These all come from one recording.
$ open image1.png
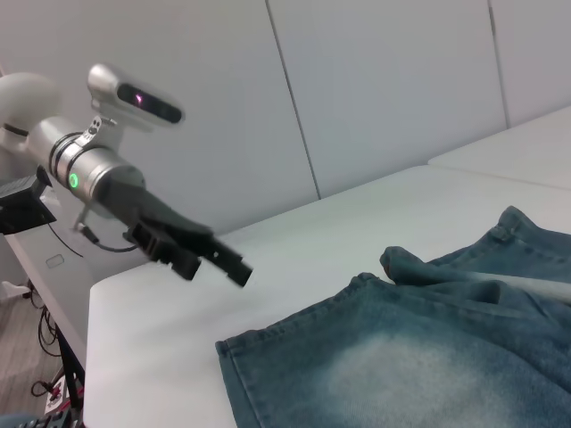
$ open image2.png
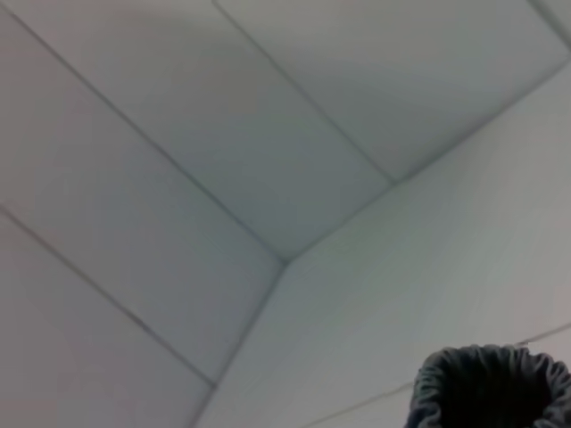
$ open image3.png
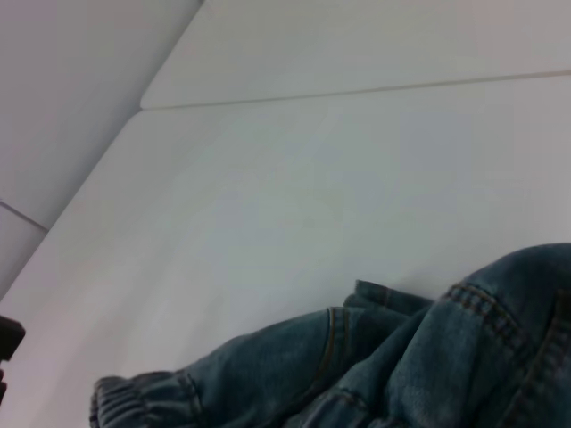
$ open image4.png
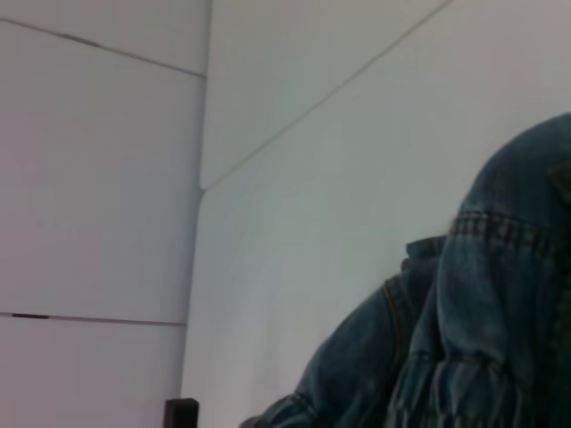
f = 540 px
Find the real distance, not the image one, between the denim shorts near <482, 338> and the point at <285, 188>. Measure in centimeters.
37.1 cm

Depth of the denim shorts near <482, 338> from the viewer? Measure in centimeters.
20.6 cm

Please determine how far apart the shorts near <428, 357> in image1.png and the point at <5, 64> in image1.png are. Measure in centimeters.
70.3 cm

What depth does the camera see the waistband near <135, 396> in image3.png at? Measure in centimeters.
24.1 cm

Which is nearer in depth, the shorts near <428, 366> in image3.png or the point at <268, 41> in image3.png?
the shorts near <428, 366> in image3.png

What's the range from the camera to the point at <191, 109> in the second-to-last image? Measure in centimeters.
63.4 cm

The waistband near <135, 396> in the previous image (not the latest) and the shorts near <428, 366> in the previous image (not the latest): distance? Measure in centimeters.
13.0 cm

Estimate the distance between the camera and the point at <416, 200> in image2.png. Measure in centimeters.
94.8 cm

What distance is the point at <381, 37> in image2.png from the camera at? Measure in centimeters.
91.7 cm

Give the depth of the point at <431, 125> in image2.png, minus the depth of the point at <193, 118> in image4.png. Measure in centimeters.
13.7 cm

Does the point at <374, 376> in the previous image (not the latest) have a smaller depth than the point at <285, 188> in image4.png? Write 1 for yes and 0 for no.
1

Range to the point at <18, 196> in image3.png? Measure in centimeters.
67.4 cm

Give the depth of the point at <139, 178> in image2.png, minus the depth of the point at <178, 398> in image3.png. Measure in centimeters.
92.8 cm

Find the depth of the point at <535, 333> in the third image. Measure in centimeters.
20.5 cm

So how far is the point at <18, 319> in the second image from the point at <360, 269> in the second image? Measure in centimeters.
57.6 cm

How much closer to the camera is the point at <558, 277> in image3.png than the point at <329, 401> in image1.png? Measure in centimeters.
19.4 cm

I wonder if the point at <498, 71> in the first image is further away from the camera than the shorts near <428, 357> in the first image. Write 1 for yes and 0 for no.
1

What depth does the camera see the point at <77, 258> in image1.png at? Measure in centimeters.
161.1 cm

